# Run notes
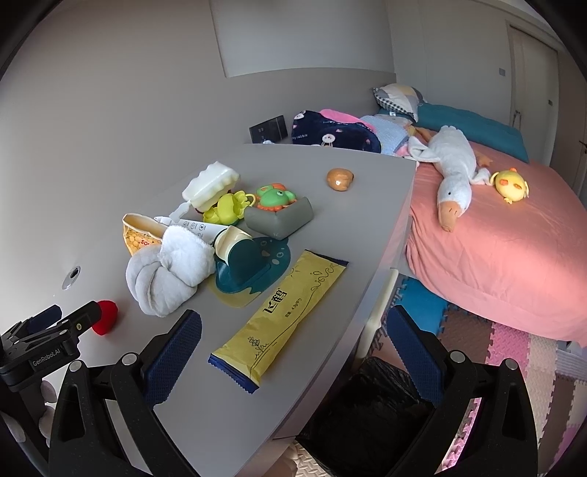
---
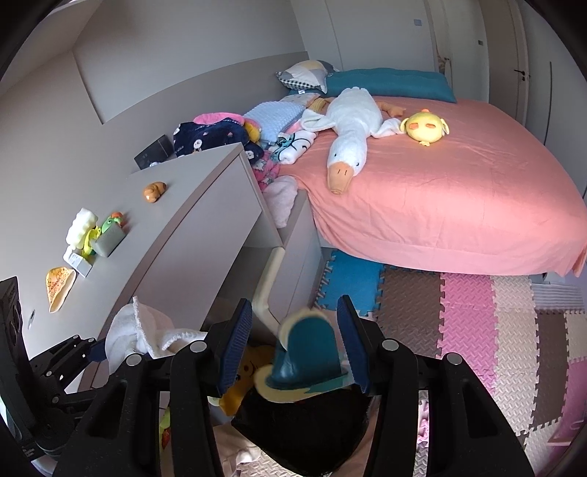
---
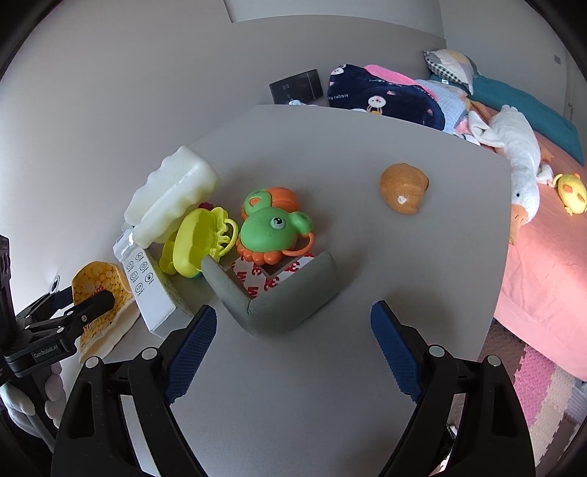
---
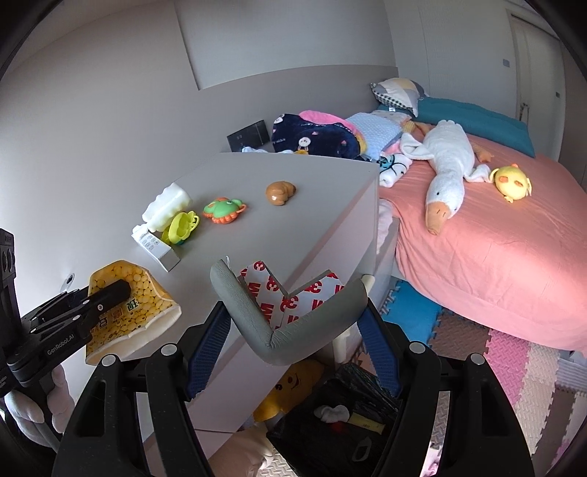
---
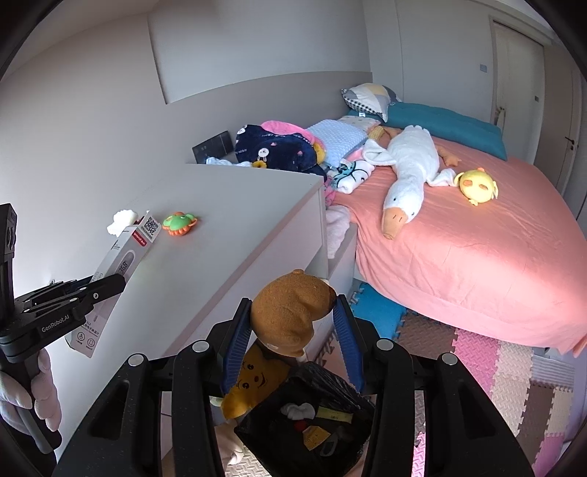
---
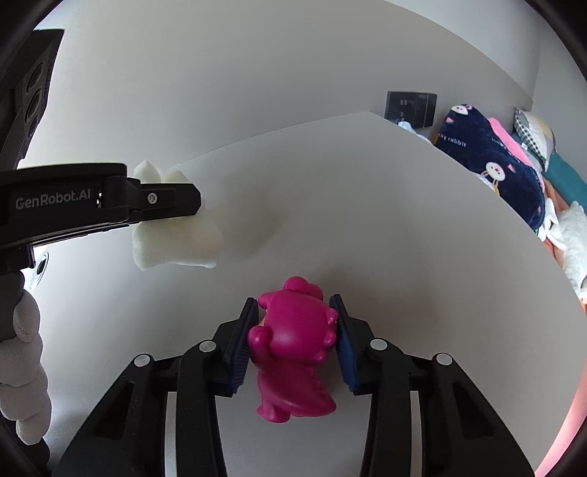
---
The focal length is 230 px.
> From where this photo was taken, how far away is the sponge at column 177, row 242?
around 4.1 inches
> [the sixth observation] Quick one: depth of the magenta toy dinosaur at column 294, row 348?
around 3.3 inches
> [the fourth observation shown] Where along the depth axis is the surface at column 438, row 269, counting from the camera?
around 28.2 inches
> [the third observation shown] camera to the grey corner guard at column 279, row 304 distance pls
around 4.1 inches
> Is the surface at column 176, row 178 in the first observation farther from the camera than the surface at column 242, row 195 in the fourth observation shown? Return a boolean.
true
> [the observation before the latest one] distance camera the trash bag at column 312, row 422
around 24.9 inches
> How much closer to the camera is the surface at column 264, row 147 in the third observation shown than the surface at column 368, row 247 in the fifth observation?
21.5 inches
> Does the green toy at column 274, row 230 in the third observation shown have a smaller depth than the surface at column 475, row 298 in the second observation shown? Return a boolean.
true
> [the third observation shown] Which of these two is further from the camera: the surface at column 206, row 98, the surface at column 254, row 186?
the surface at column 206, row 98
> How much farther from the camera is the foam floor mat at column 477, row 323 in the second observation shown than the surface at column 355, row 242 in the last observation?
19.8 inches
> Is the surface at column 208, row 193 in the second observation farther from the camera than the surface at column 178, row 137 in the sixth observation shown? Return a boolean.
true
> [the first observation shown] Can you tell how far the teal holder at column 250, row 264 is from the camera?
around 8.6 inches
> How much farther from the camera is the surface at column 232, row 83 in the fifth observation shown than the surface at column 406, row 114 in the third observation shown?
12.0 inches
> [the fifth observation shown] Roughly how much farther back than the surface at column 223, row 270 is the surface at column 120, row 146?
around 6.1 inches
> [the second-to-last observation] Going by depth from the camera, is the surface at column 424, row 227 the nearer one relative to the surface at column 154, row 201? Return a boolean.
false
